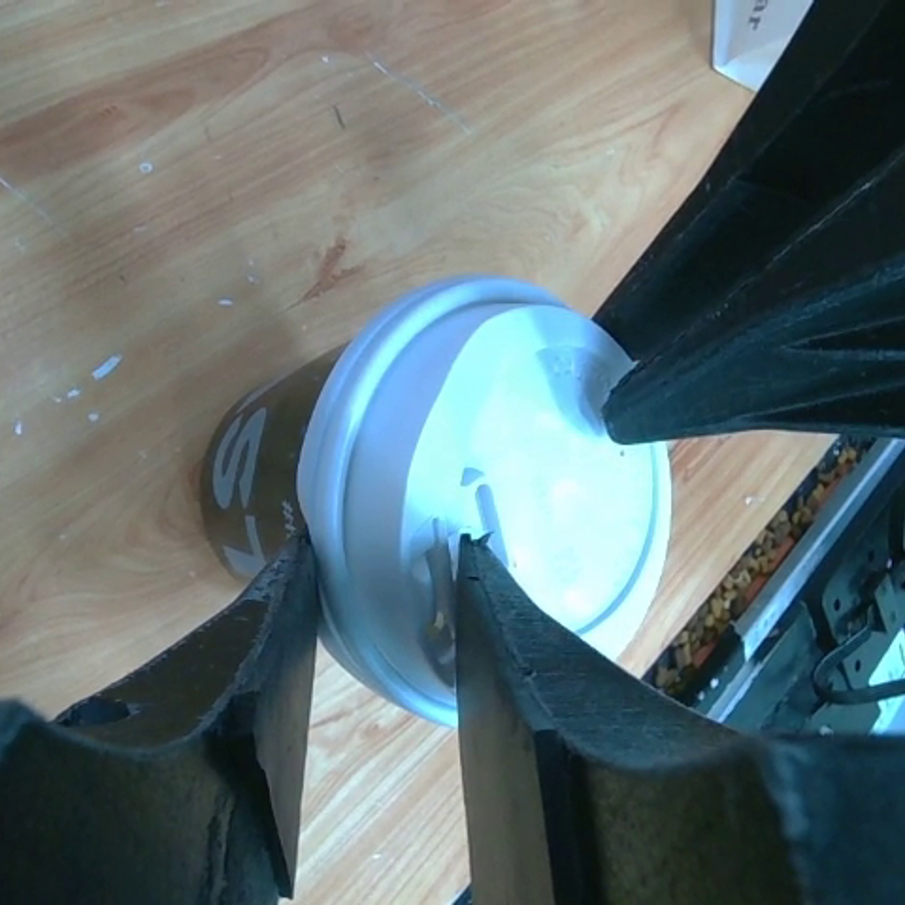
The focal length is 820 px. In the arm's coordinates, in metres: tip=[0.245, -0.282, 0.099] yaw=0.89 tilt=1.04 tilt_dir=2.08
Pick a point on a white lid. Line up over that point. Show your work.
White lid: at (455, 447)
Spot straight below the gripper: (236, 535)
Error right in the picture ≈ 0.003 m
Error up in the picture ≈ 0.019 m
Picture right, in the arm's axes = (cos(yaw), sin(yaw)) = (cos(0.89), sin(0.89)) = (0.629, 0.777)
Picture up, in the arm's axes = (-sin(yaw), cos(yaw)) = (-0.777, 0.629)
Move = error right × picture right + error up × picture up = 0.003 × (0.629, 0.777) + 0.019 × (-0.777, 0.629) = (-0.013, 0.014) m
Target = tip + move = (0.245, -0.282) + (-0.013, 0.014) = (0.232, -0.268) m
Length of the move = √((-0.013)² + 0.014²) = 0.019 m
Lined up already (within 0.02 m)? 0.019 < 0.02, so yes
